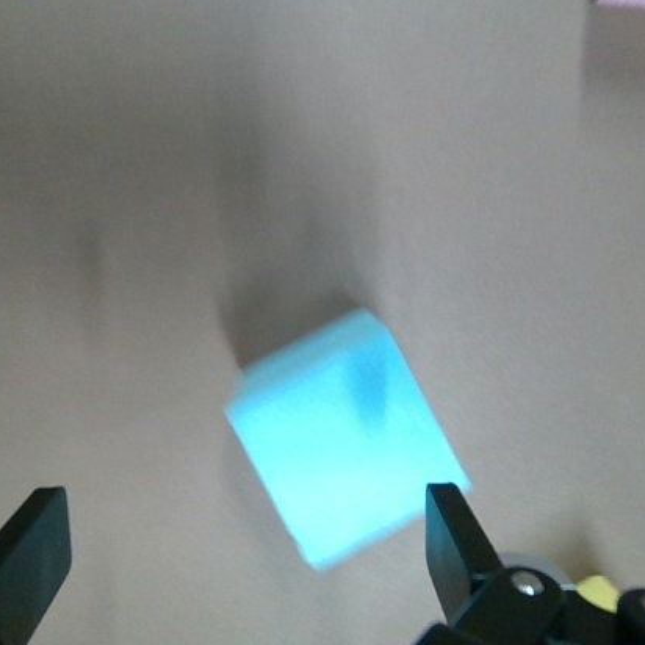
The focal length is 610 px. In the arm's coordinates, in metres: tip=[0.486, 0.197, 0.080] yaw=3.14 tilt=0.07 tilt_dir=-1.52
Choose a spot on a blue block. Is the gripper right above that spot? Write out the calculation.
Blue block: pixel (338, 432)
Where the gripper would land: (253, 462)
Gap right in the picture ≈ 0.027 m
Gap up in the picture ≈ 0.008 m
Picture right, in the arm's axes = (cos(yaw), sin(yaw)) = (cos(3.14), sin(3.14)) = (-1.000, 0.002)
Picture up, in the arm's axes = (-sin(yaw), cos(yaw)) = (-0.002, -1.000)
Move = gap right · picture right + gap up · picture up = 0.027 · (-1.000, 0.002) + 0.008 · (-0.002, -1.000) = (-0.027, -0.008) m
Goal = tip + move = (0.486, 0.197) + (-0.027, -0.008) = (0.459, 0.189) m
Length of the move = √((-0.027)² + (-0.008)²) = 0.028 m
Lined up (within 0.02 m)? 0.028 ≥ 0.02, so no
